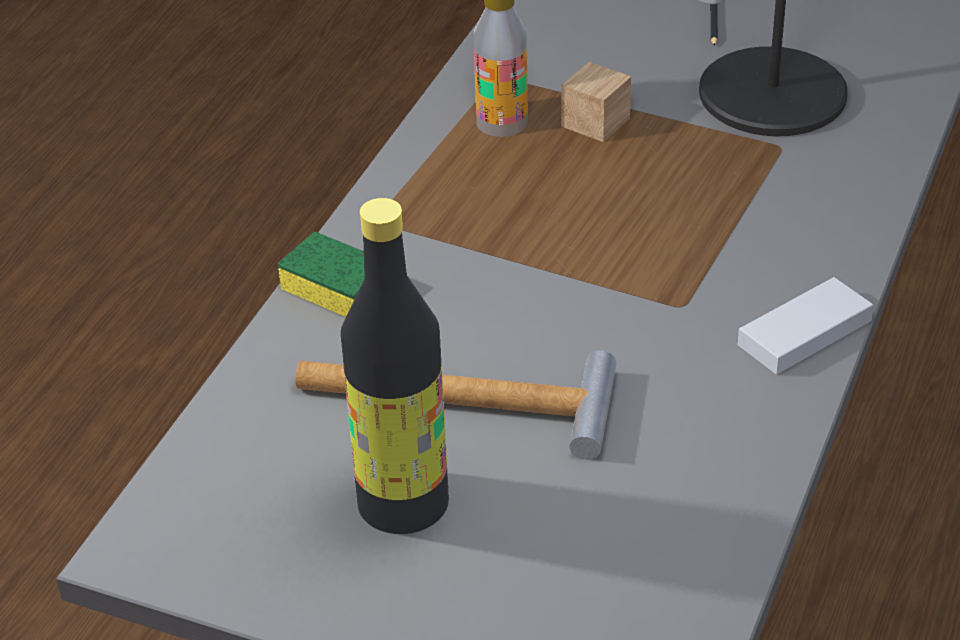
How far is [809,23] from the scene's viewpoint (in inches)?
83.19

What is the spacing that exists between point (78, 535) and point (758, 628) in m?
1.40

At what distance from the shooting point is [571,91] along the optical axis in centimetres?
193.7

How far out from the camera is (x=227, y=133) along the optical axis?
11.042 feet

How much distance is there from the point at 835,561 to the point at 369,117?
1275 millimetres

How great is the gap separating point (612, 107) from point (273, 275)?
1222 mm

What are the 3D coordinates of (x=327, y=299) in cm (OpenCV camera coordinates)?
(-14.1, -1.9, 174.9)

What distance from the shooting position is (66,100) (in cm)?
346.0

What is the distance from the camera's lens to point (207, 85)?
348.5 cm

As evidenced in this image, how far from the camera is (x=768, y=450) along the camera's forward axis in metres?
1.60

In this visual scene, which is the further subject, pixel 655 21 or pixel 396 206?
pixel 655 21

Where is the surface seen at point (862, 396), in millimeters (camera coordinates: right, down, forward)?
(565, 113, 2804)

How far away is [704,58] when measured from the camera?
2.06 metres

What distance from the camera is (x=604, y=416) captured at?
1.61 metres

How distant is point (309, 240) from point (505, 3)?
1.031 ft

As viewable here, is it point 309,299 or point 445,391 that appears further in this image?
point 309,299
